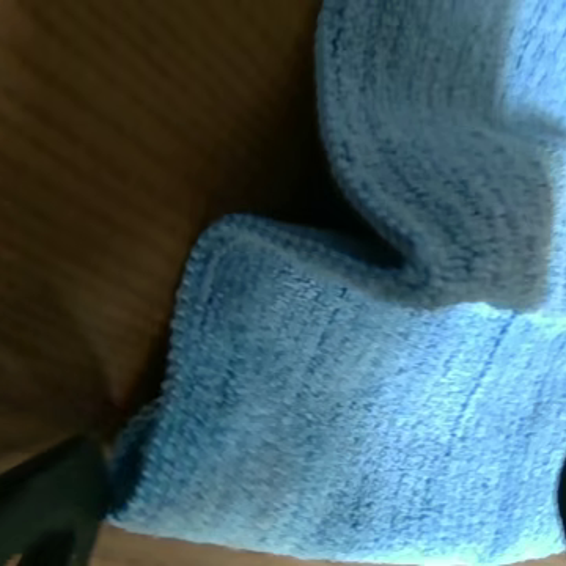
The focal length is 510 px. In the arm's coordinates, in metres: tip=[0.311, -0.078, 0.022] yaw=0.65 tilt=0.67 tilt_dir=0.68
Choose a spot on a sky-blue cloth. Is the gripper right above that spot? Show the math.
Sky-blue cloth: pixel (395, 371)
Spot straight below the gripper: (246, 390)
Offset right in the picture ≈ 0.048 m
Offset up in the picture ≈ -0.014 m (as if seen from straight overhead; perspective puts the point's pixel above the landing spot)
Picture right, in the arm's axes = (cos(yaw), sin(yaw)) = (cos(0.65), sin(0.65)) = (0.796, 0.605)
Picture up, in the arm's axes = (-sin(yaw), cos(yaw)) = (-0.605, 0.796)
Move = offset right × picture right + offset up × picture up = 0.048 × (0.796, 0.605) + (-0.014) × (-0.605, 0.796) = (0.047, 0.018) m
Target = tip + move = (0.311, -0.078) + (0.047, 0.018) = (0.358, -0.060) m
Length of the move = √(0.047² + 0.018²) = 0.050 m
Lined up (within 0.02 m)? 0.050 ≥ 0.02, so no
